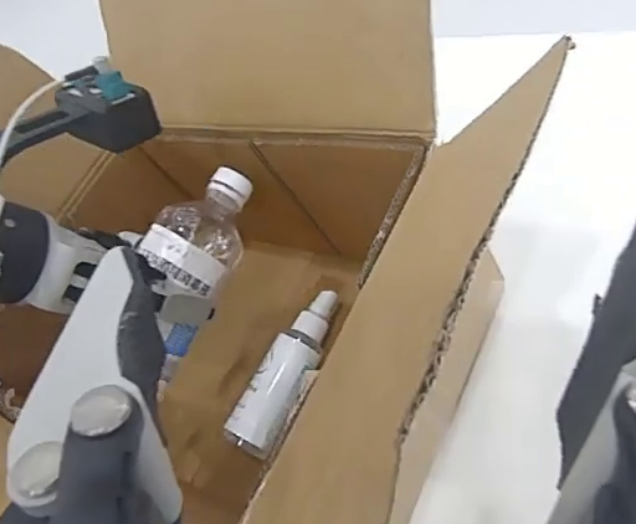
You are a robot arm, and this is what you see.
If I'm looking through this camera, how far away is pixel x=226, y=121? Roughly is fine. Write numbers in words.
seventeen inches

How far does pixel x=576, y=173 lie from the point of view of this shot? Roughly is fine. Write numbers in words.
eighteen inches

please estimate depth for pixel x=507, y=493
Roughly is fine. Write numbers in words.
fourteen inches

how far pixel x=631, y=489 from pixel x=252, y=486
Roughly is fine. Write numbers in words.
sixteen inches

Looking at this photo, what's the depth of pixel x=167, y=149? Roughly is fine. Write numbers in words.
nineteen inches

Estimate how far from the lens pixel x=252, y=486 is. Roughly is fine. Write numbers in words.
seventeen inches

